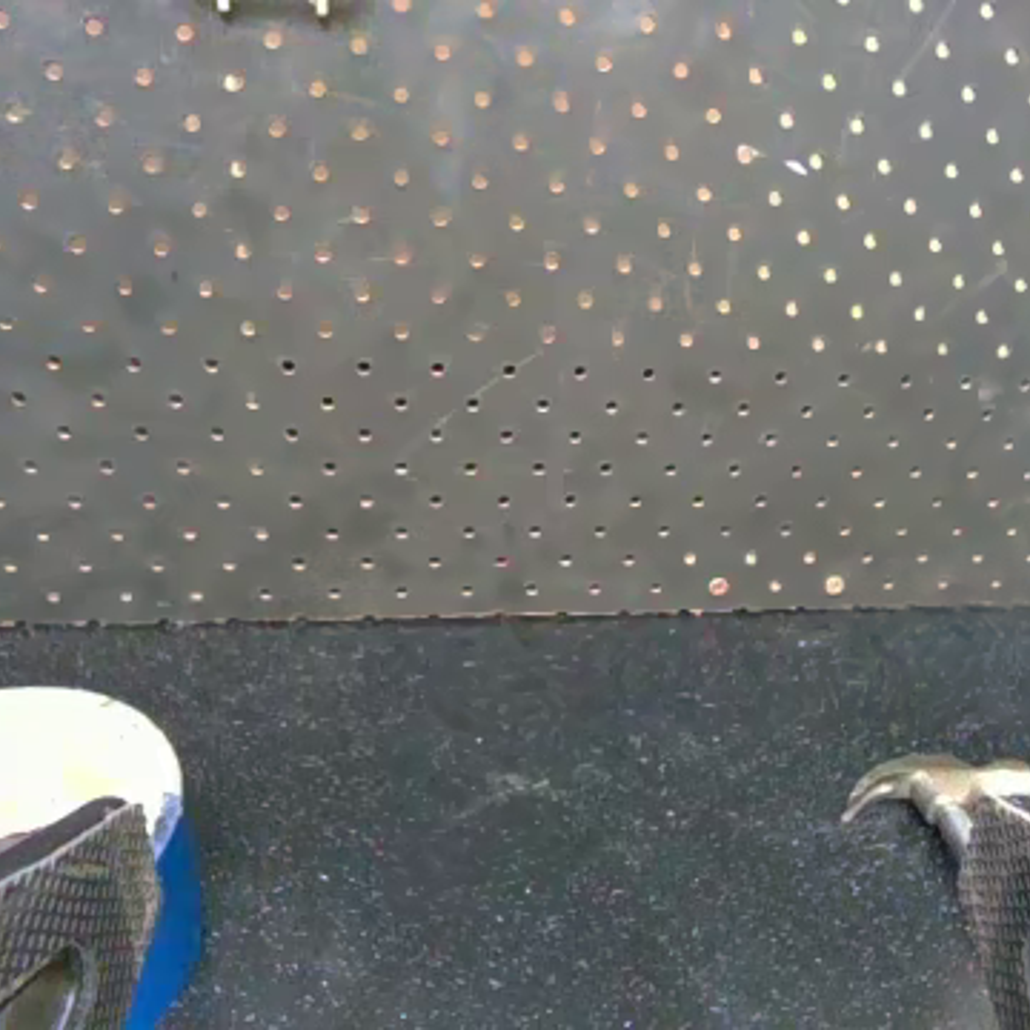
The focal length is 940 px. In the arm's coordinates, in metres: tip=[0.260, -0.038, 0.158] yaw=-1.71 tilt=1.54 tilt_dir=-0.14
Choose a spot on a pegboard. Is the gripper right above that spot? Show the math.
Pegboard: pixel (513, 344)
Where the gripper would land: below the picture
Offset right in the picture ≈ -0.019 m
Offset up in the picture ≈ 0.245 m
Picture right, in the arm's axes = (cos(yaw), sin(yaw)) = (cos(-1.71), sin(-1.71)) = (-0.139, -0.990)
Picture up, in the arm's axes = (-sin(yaw), cos(yaw)) = (0.990, -0.139)
Move = offset right * picture right + offset up * picture up = -0.019 * (-0.139, -0.990) + 0.245 * (0.990, -0.139) = (0.245, -0.015) m
Target = tip + move = (0.260, -0.038) + (0.245, -0.015) = (0.505, -0.053) m
Distance to move = sqrt(0.245^2 + (-0.015)^2) = 0.245 m
Lined up (within 0.02 m)? 0.245 >= 0.02, so no
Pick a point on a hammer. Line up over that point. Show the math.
Hammer: pixel (939, 779)
Where the gripper would land: below the picture
Offset right in the picture ≈ 0.132 m
Offset up in the picture ≈ 0.153 m
Picture right, in the arm's axes = (cos(yaw), sin(yaw)) = (cos(-1.71), sin(-1.71)) = (-0.139, -0.990)
Picture up, in the arm's axes = (-sin(yaw), cos(yaw)) = (0.990, -0.139)
Move = offset right * picture right + offset up * picture up = 0.132 * (-0.139, -0.990) + 0.153 * (0.990, -0.139) = (0.133, -0.152) m
Target = tip + move = (0.260, -0.038) + (0.133, -0.152) = (0.393, -0.190) m
Distance to move = sqrt(0.133^2 + (-0.152)^2) = 0.202 m
Lined up already (within 0.02 m)? 0.202 >= 0.02, so no
